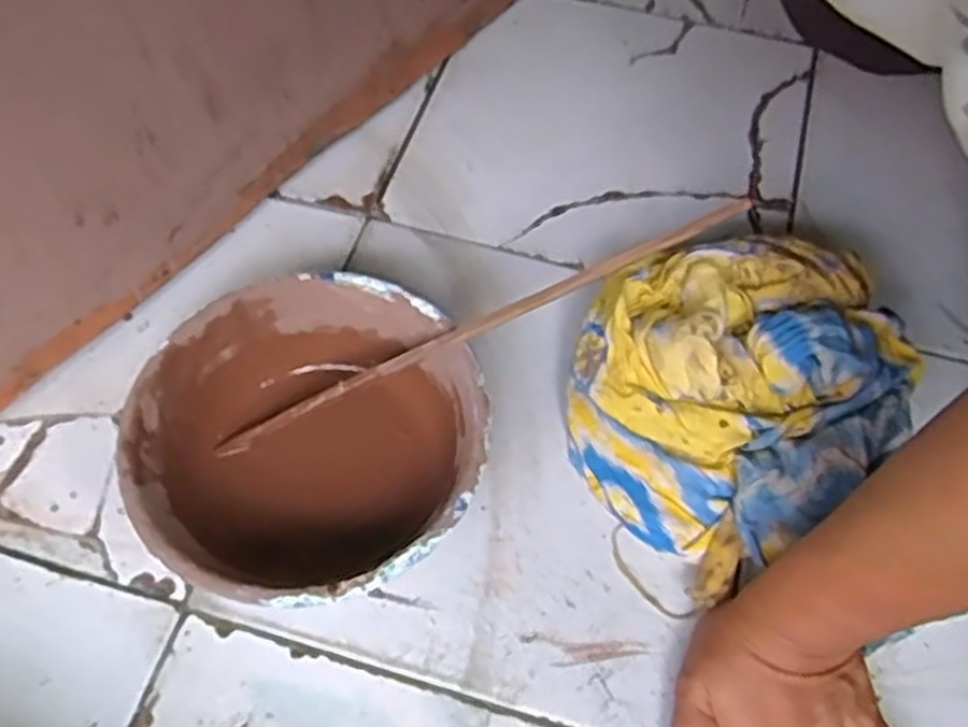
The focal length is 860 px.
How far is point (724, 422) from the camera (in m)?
0.474
